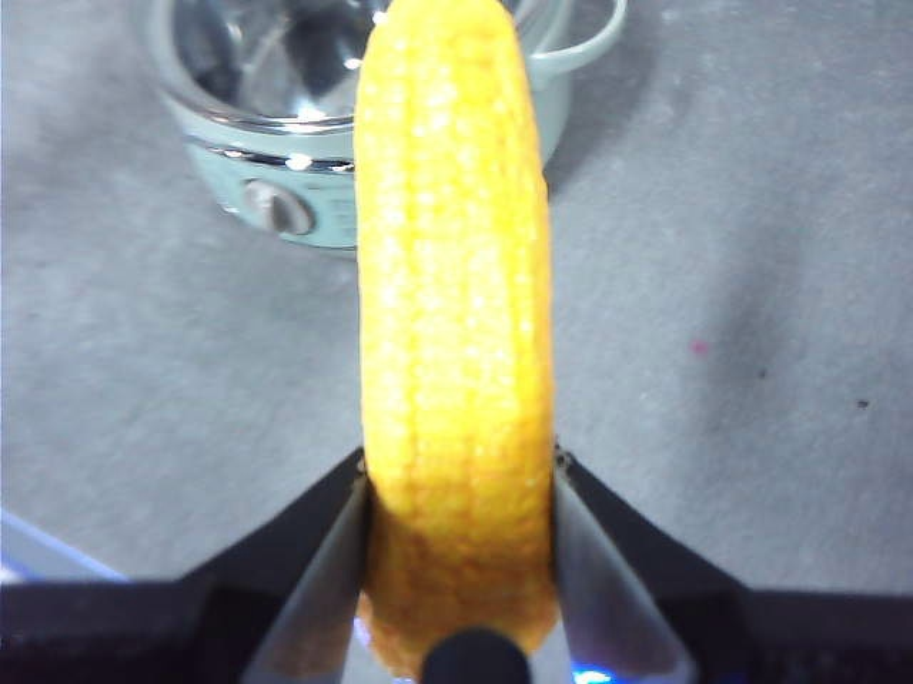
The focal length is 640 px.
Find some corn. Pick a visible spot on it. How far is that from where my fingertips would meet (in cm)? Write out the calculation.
Where the fingertips would meet: pixel (467, 463), depth ≈ 13.4 cm
Corn: pixel (454, 284), depth ≈ 10.5 cm
Forward = object depth - fingertip depth = 10.5 - 13.4 = -2.9 cm
Right of the fingertips ≈ -0.2 cm
Down from the fingertips ≈ -3.5 cm
Total distance = √(forward² + right² + down²) = √((-2.9)² + (-0.2)² + (-3.5)²) = 4.5 cm
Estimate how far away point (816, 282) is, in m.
0.39
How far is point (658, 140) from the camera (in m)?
0.44
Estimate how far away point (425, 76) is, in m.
0.11
